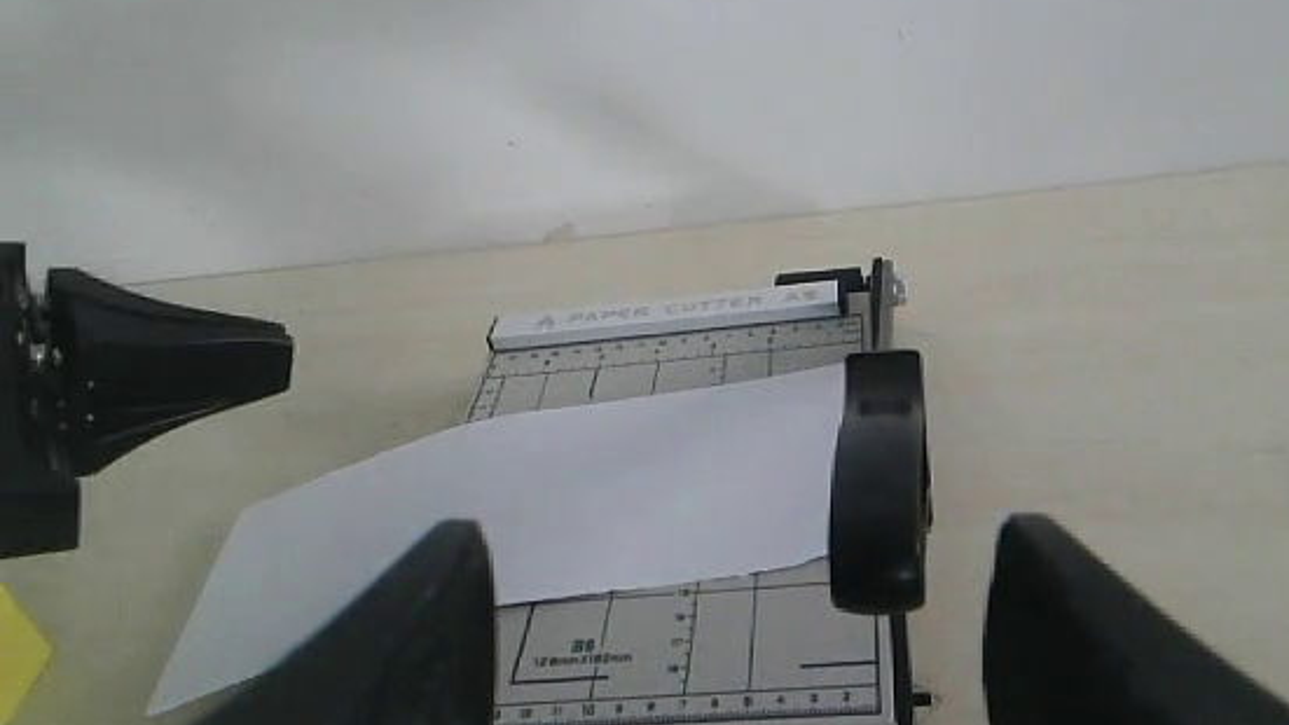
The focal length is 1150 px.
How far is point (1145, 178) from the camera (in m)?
0.628
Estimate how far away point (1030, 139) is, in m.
0.624
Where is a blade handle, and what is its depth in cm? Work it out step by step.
Pixel: (885, 478)
Edge pixels: (831, 482), (927, 482)
Size in the image = 927 - 831 = 96 px
True size ≈ 1.9 cm
Distance from the camera = focal length · true size / size in the image = 1150 · 1.9 / 96 = 22.8 cm
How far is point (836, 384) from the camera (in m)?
0.468
